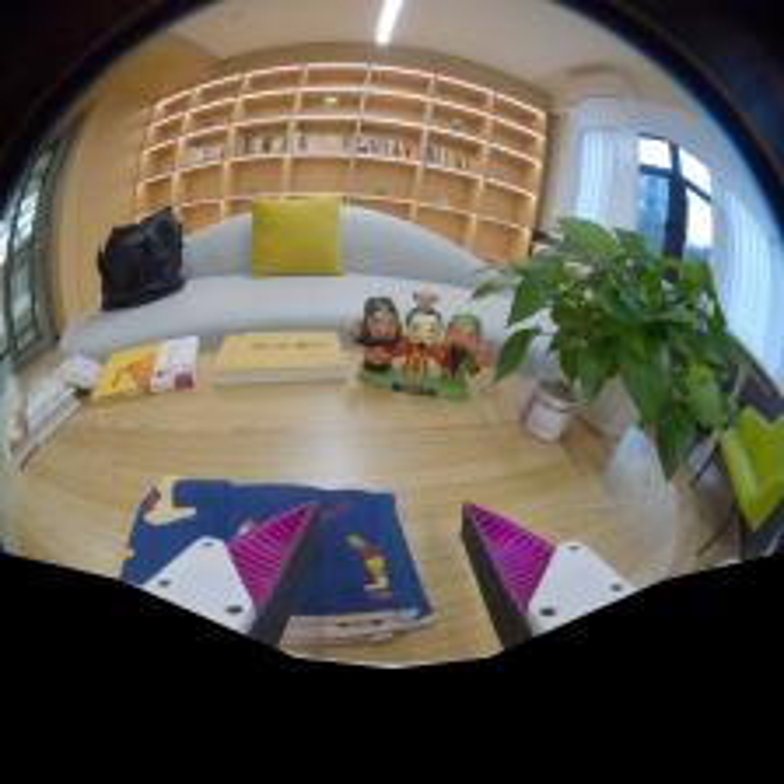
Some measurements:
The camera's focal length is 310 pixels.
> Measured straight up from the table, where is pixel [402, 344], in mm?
59 millimetres
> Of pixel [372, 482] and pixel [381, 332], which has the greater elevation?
pixel [381, 332]
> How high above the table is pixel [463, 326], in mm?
105 millimetres
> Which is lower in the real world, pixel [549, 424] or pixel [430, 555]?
pixel [430, 555]
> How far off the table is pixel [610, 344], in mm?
165 millimetres
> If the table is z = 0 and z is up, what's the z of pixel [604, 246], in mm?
281 millimetres
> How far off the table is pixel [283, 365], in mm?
25 millimetres
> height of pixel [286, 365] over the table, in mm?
25 millimetres
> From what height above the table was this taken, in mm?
249 millimetres
